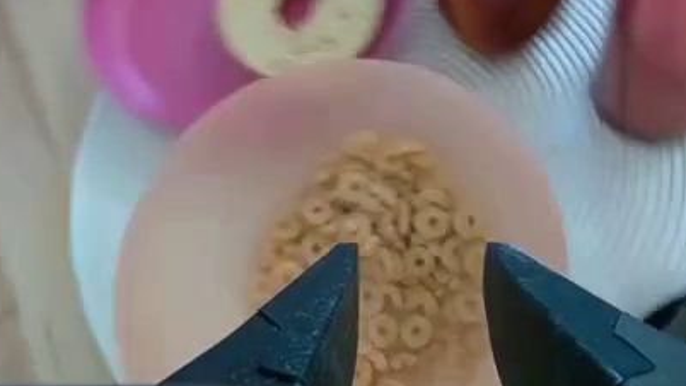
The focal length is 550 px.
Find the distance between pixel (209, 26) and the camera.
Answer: 34.3 centimeters
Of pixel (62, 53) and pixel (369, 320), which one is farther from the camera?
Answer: pixel (62, 53)
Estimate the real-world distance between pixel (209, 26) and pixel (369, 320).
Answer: 20.5 centimeters
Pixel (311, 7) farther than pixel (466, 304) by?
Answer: 5.7 centimeters
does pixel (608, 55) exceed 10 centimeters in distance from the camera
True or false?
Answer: true
